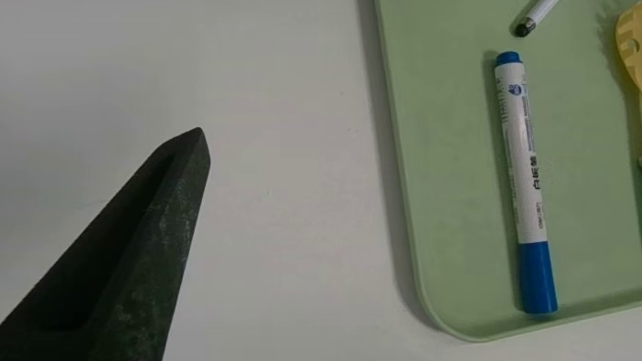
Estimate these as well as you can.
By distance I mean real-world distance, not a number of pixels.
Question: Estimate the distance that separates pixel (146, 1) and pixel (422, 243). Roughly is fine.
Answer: 18 cm

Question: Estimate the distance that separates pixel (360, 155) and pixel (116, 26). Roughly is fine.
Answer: 13 cm

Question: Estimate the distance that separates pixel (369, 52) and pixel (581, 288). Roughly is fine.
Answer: 18 cm

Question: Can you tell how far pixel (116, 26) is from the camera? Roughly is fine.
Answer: 29 cm

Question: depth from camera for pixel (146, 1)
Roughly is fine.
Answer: 29 cm

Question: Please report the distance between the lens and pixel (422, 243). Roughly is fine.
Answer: 31 cm

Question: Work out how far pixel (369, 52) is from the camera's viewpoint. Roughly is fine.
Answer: 32 cm

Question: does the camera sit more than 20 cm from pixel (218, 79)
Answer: yes

